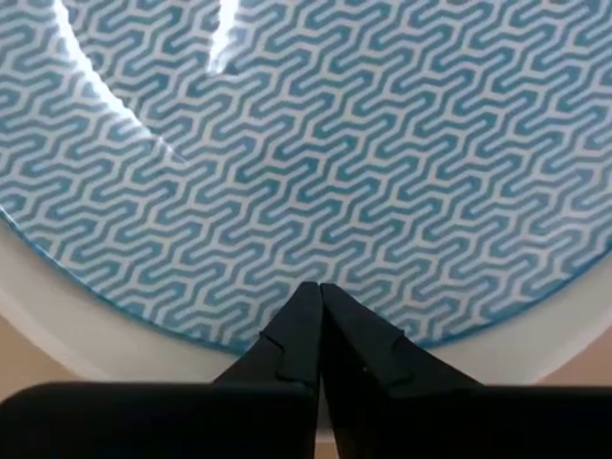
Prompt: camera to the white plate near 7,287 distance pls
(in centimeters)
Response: Approximately 9.5 cm

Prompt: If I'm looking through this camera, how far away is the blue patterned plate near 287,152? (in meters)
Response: Approximately 0.112 m

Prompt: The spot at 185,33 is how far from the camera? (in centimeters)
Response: Approximately 10.9 cm

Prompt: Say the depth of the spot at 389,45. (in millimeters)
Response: Approximately 117 mm

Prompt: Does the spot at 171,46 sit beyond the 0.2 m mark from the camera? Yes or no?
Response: No

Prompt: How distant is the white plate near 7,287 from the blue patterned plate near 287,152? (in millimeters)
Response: Approximately 78 mm

